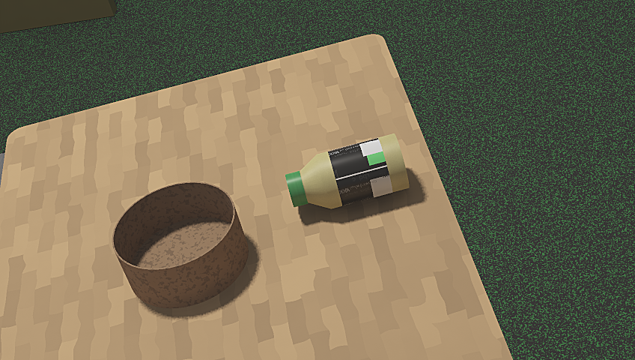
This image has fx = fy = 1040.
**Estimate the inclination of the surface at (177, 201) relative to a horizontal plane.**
roughly 90°

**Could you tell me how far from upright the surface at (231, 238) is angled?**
roughly 0°

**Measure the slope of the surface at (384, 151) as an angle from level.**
roughly 24°

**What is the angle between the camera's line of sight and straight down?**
roughly 51°

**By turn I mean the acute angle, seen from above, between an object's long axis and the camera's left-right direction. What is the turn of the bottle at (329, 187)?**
roughly 9°

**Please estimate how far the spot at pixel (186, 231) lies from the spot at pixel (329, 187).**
roughly 140 millimetres

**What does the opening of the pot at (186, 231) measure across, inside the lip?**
roughly 105 millimetres

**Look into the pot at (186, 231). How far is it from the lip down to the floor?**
roughly 42 millimetres

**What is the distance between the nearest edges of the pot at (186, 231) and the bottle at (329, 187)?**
roughly 48 millimetres

